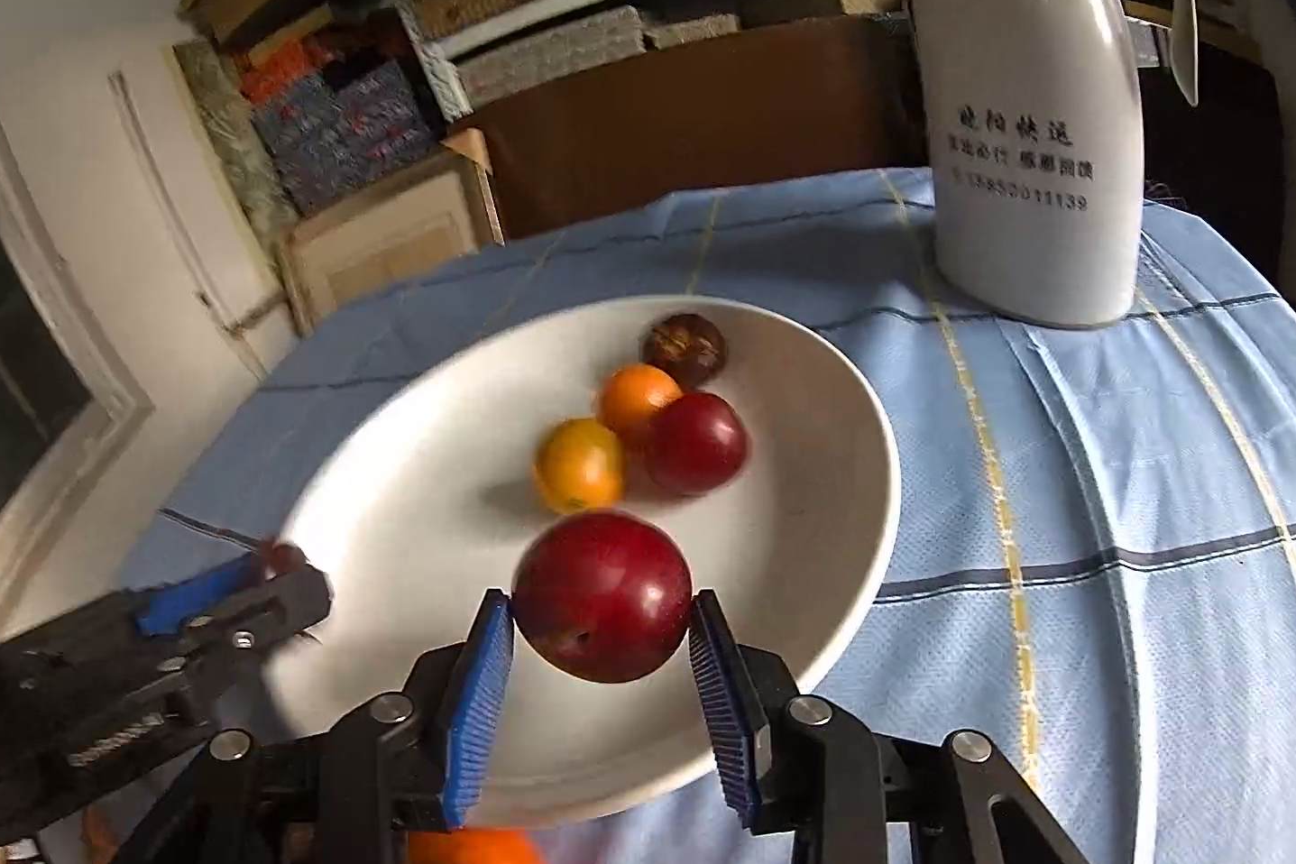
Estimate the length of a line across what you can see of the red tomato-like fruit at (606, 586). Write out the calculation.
True size ≈ 3.7 cm
Opposite edges: (571, 674), (634, 517)
Size in pixels = sqrt((634 - 571)^2 + (674 - 517)^2) = 169 px
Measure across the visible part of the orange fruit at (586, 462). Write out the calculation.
True size ≈ 3.4 cm
Opposite edges: (534, 472), (622, 457)
Size in pixels = sqrt((622 - 534)^2 + (472 - 457)^2) = 89 px
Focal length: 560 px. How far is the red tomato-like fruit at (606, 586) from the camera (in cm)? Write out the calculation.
Depth = focal length * true size / size in pixels = 560 * 3.7 / 169 = 12.3 cm
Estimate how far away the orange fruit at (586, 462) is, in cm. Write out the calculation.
Depth = focal length * true size / size in pixels = 560 * 3.4 / 89 = 21.4 cm
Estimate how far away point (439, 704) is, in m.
0.08
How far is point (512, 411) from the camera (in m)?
0.29
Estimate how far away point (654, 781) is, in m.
0.11
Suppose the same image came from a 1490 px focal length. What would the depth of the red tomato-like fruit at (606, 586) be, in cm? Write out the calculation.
Depth = focal length * true size / size in pixels = 1490 * 3.7 / 169 = 32.6 cm
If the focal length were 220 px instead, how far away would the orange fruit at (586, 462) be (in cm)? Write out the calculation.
Depth = focal length * true size / size in pixels = 220 * 3.4 / 89 = 8.4 cm
